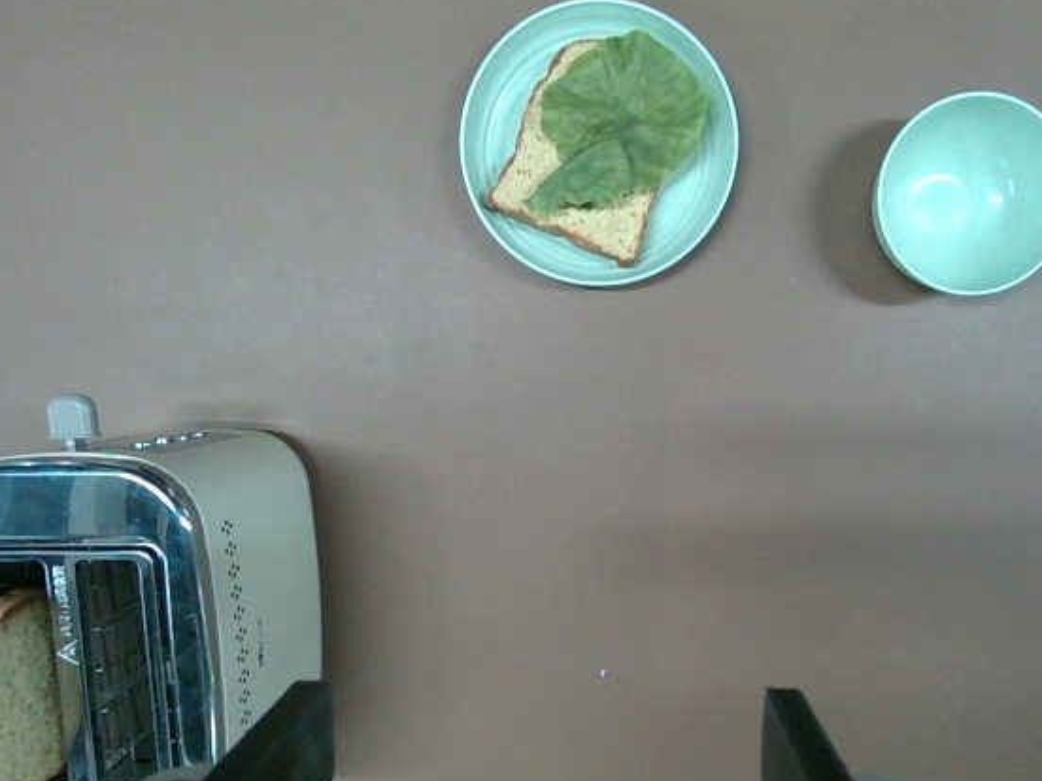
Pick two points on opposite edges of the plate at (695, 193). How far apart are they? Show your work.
True size ≈ 19.9 cm
Edges: (459, 142), (737, 142)
Size in the image = 737 - 459 = 278 px
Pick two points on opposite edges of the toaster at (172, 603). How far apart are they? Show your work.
True size ≈ 17.2 cm
Edges: (51, 614), (318, 590)
Size in the image = sqrt((318 - 51)^2 + (614 - 590)^2) = 268 px
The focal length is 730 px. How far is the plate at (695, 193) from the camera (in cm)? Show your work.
Distance from the camera = focal length * true size / size in the image = 730 * 19.9 / 278 = 52.3 cm
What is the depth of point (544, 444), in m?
0.566
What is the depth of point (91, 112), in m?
0.535
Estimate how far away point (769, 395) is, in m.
0.562
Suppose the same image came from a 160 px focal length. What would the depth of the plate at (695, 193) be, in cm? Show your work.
Distance from the camera = focal length * true size / size in the image = 160 * 19.9 / 278 = 11.5 cm
